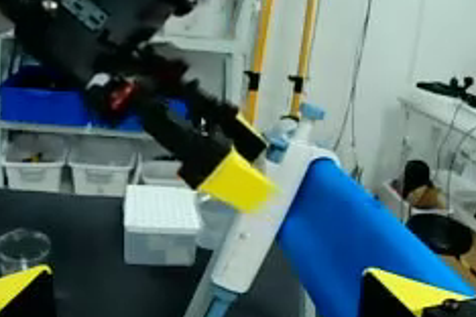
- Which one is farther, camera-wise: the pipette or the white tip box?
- The white tip box is more distant.
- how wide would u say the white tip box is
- Close to 11 centimeters.
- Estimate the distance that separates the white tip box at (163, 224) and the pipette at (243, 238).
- 30 centimeters or so.
